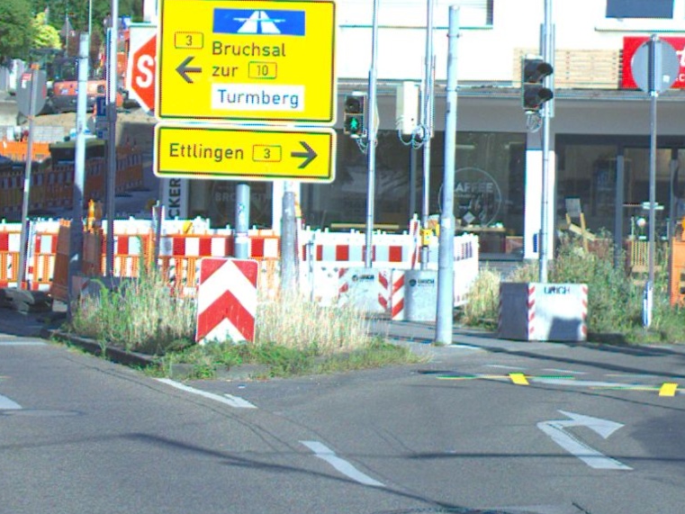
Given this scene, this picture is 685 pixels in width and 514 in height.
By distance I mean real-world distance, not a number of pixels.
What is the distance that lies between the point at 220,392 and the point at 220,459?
18.7 ft

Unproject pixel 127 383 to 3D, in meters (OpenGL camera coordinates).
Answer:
(-1.77, -1.04, -25.38)

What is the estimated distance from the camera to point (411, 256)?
150 ft

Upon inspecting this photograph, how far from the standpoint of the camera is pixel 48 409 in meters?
22.2

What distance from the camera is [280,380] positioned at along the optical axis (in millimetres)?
26315

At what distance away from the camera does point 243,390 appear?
24.7 metres

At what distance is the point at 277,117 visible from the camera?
95.5 ft

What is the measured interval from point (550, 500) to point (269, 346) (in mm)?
11119

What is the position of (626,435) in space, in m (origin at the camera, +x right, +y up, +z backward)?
(1.91, -1.19, -20.71)

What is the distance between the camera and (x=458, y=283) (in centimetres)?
3700

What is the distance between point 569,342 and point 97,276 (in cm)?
767

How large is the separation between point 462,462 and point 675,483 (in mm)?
1979

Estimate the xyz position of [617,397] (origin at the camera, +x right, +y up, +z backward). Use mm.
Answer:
(2182, -1110, -24488)

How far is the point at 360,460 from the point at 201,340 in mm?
8772

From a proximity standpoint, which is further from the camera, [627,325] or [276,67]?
[627,325]

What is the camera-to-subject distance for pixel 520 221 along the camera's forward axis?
4956 cm

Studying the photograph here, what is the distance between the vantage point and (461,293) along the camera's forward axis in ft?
121

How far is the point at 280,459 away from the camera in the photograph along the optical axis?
1846cm

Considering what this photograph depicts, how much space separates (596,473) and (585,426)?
141 inches
